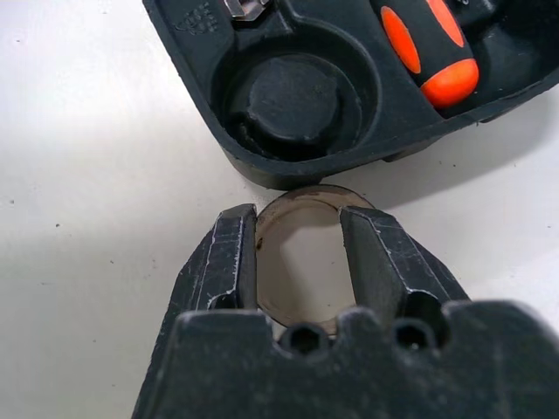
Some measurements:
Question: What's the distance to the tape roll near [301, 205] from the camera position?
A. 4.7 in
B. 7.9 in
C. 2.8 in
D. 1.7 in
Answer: A. 4.7 in

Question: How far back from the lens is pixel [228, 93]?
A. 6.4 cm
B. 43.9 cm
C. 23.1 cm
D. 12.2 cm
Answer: D. 12.2 cm

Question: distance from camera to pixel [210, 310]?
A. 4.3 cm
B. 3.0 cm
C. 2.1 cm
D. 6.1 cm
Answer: D. 6.1 cm

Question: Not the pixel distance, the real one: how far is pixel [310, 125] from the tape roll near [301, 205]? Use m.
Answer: 0.027 m

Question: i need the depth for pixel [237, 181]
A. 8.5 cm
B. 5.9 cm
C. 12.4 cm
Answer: C. 12.4 cm

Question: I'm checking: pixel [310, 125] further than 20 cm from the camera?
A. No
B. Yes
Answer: A. No

